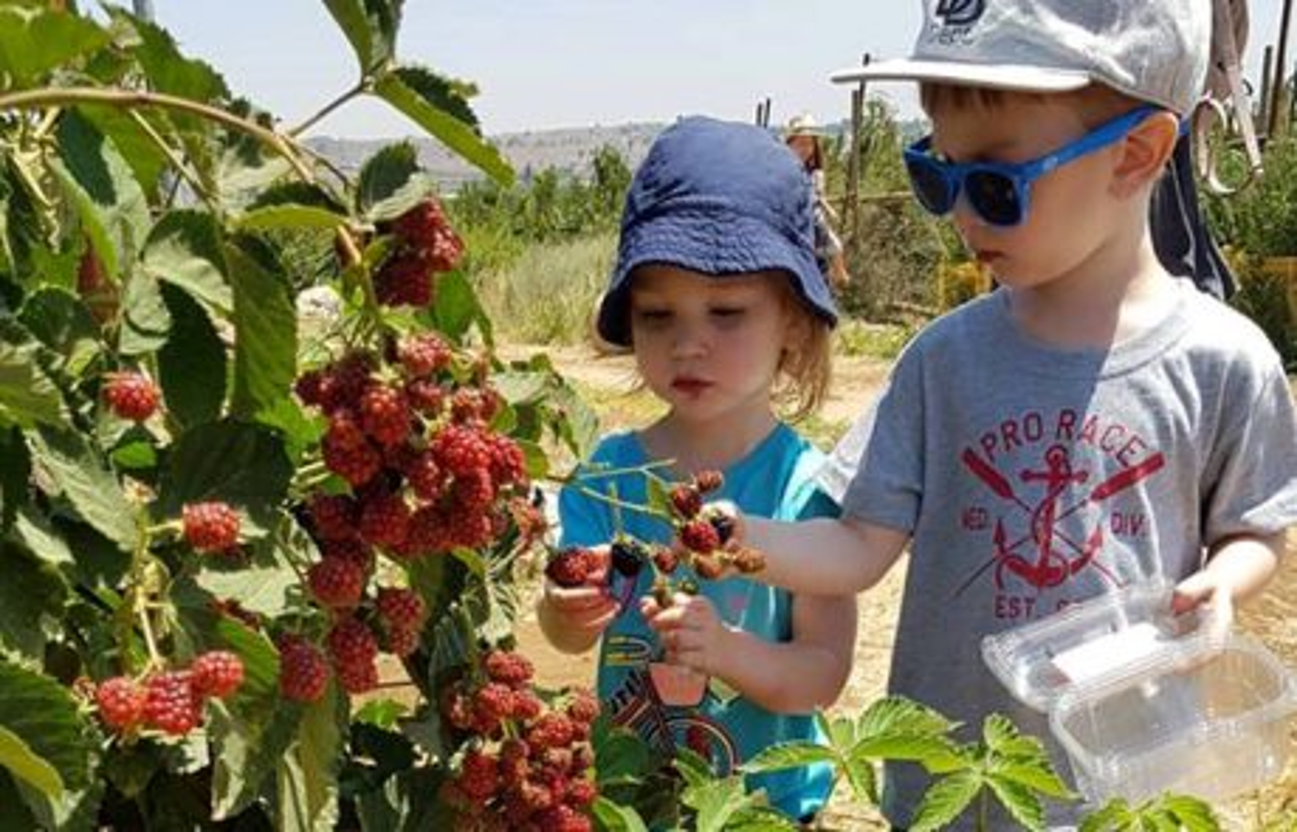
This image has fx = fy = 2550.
Query: longest dimension the blue sunglasses
Result: 0.15m end to end.
